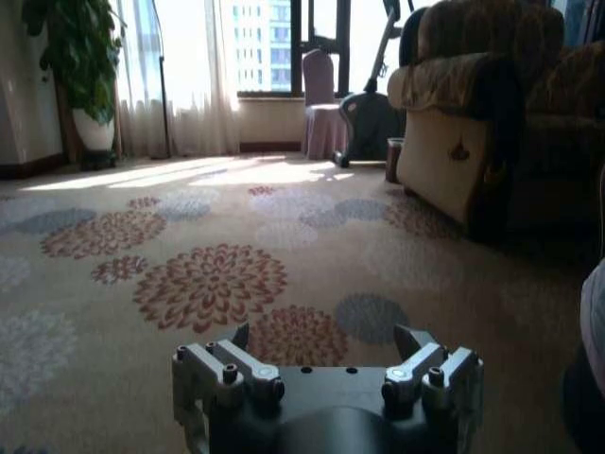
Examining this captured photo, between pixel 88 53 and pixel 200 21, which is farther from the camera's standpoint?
pixel 200 21

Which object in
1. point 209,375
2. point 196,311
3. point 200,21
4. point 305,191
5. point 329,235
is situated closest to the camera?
point 209,375

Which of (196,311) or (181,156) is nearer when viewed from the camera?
(196,311)

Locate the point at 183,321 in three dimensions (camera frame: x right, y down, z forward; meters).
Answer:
(-0.399, 0.224, 0.995)

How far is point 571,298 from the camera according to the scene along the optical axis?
1.125 m

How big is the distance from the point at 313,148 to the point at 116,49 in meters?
1.993

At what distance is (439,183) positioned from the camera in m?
1.773

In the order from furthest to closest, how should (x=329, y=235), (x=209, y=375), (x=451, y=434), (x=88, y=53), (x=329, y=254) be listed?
(x=88, y=53) → (x=329, y=235) → (x=329, y=254) → (x=209, y=375) → (x=451, y=434)

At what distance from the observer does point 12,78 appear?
2481mm

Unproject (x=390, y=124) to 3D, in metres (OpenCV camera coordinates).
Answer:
(0.855, -0.797, 3.103)

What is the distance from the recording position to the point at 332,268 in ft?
4.292

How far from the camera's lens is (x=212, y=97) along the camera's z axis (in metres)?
3.462

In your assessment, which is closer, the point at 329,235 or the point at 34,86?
the point at 329,235

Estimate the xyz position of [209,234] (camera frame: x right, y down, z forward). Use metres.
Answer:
(-0.504, 0.019, 1.592)

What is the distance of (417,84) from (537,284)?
996 millimetres

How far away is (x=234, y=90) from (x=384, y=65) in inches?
66.44

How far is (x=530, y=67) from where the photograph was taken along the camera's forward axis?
196.1 centimetres

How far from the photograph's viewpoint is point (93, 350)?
2.878ft

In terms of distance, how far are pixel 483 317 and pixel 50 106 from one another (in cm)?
367.8

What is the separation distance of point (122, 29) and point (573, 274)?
142.25 inches

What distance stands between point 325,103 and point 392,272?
9.029ft

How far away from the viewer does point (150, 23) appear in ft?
10.554

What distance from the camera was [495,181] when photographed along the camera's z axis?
1470 millimetres
